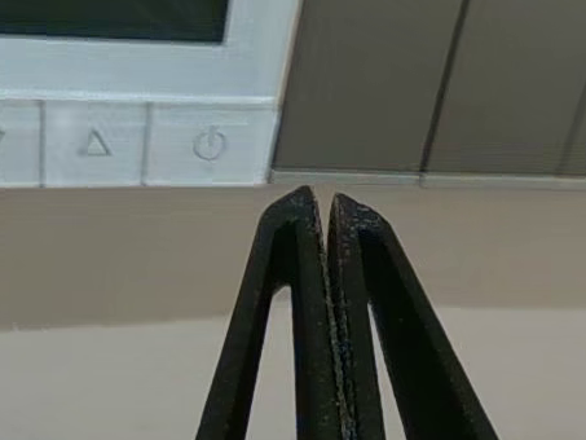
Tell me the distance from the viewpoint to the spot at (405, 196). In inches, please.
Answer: About 6.9 in from the camera.
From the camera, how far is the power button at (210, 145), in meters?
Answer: Estimated at 0.135 m.
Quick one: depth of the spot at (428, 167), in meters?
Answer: I'd estimate 0.152 m.
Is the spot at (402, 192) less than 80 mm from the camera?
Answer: no
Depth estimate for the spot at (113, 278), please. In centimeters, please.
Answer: The depth is 16.5 cm.
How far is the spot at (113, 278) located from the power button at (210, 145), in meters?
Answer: roughly 0.044 m
